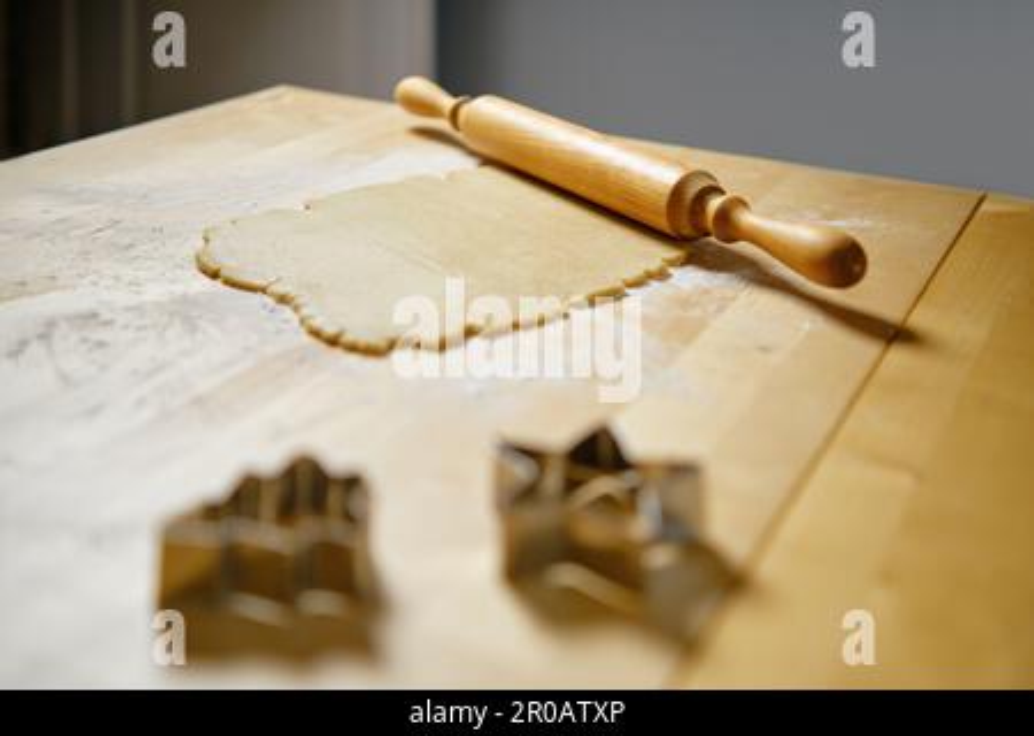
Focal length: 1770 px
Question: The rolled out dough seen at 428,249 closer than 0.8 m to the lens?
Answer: Nope.

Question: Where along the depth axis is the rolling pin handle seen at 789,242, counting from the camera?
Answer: 1.187 m.

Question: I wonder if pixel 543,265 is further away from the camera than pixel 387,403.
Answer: Yep.

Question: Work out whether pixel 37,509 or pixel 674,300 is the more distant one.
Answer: Pixel 674,300.

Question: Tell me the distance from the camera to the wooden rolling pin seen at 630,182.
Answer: 1.298 m.

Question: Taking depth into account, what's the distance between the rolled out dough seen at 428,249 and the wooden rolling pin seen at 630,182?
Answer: 0.159 m.

